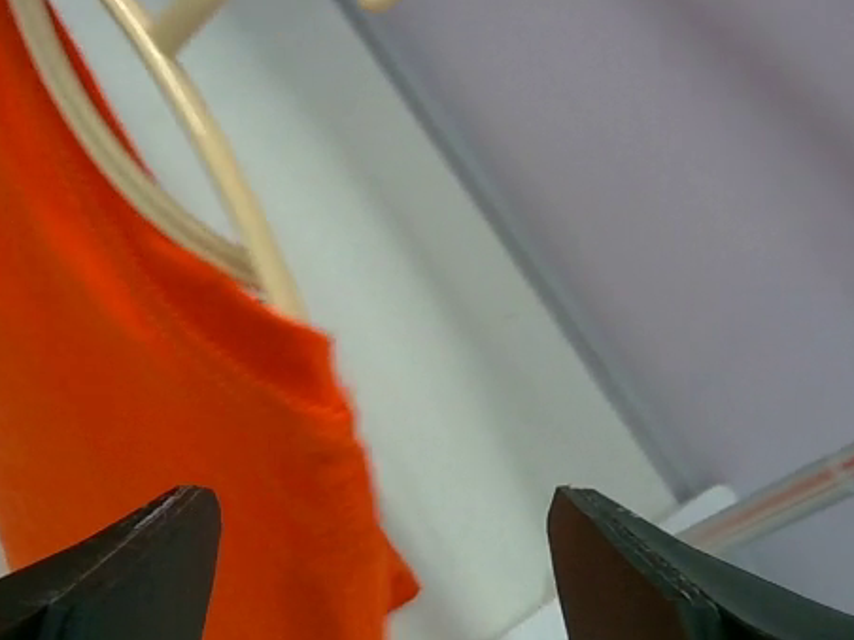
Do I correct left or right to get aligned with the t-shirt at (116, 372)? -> Should be left.
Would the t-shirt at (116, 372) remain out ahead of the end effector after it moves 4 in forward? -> no
